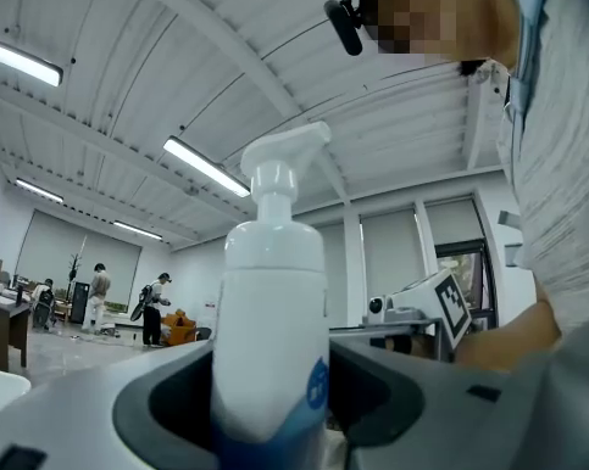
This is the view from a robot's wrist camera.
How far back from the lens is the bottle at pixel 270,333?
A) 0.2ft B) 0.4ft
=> A
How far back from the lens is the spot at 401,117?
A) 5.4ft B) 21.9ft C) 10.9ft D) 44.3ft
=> A
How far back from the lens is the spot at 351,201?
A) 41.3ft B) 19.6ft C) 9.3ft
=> C
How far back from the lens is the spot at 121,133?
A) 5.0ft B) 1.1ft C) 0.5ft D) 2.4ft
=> A
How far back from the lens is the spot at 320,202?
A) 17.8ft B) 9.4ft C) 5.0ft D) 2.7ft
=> B
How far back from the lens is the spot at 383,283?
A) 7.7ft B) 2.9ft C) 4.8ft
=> A
